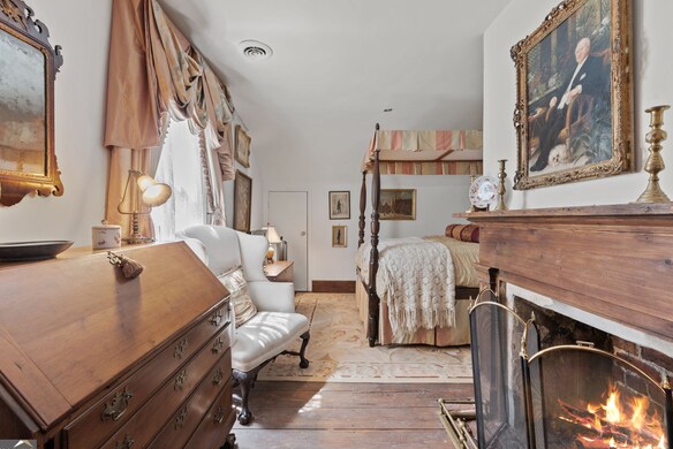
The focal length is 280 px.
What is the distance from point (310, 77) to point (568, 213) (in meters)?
2.46

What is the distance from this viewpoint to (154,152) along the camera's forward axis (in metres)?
1.69

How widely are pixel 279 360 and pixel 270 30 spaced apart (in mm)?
2563

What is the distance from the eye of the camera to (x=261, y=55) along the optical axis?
89.9 inches

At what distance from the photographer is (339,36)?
6.79 ft

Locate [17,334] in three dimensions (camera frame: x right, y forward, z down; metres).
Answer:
(-0.69, 0.59, 0.24)

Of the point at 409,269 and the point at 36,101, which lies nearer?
the point at 36,101

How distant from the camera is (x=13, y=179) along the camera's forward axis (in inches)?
37.3

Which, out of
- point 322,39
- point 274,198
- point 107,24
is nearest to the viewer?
point 107,24

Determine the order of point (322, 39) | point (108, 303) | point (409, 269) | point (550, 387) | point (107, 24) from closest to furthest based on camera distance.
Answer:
point (108, 303), point (550, 387), point (107, 24), point (322, 39), point (409, 269)

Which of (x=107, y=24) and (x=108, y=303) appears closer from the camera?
(x=108, y=303)

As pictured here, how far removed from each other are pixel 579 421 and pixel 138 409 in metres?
1.41

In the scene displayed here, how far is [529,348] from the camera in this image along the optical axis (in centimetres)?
120

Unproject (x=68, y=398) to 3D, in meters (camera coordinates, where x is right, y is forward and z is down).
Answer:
(-0.56, 0.59, 0.37)

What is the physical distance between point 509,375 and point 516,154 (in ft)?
3.86

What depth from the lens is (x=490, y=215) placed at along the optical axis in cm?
148

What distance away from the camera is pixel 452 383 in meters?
2.06

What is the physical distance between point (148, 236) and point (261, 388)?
127cm

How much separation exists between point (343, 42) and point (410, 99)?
51.0 inches

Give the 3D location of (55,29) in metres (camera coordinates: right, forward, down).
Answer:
(-1.17, 1.13, -0.82)

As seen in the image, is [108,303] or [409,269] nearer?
[108,303]

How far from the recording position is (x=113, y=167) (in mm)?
1410

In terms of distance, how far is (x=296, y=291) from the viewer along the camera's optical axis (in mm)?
4776
